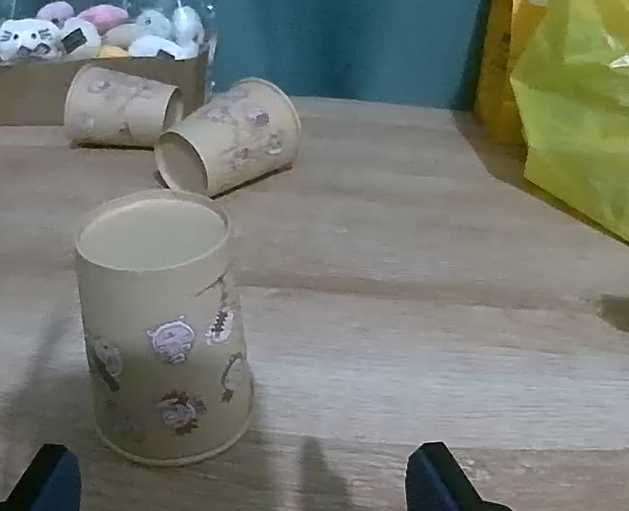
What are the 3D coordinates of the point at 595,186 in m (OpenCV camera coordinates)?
(0.204, -0.053, 0.357)

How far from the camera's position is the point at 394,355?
0.248m

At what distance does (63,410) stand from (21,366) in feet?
0.121

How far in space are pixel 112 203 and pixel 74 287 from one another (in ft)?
0.358

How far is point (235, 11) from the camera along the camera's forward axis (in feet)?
1.757

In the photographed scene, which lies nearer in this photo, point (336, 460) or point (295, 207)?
point (336, 460)

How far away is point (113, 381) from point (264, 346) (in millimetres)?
87

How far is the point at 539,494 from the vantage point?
0.612ft

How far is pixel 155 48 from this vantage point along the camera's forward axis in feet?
1.540

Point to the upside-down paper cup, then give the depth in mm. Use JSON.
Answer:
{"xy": [167, 336], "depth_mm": 164}

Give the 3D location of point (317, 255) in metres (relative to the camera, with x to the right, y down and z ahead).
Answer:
(0.002, 0.000, 0.312)

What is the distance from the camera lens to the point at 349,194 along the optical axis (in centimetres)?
38.1

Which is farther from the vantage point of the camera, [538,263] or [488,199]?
[488,199]

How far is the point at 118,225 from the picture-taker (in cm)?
17.5

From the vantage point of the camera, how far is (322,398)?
0.223 meters

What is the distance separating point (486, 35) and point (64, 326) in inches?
18.70

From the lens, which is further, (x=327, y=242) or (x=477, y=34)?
(x=477, y=34)

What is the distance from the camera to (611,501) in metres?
0.182
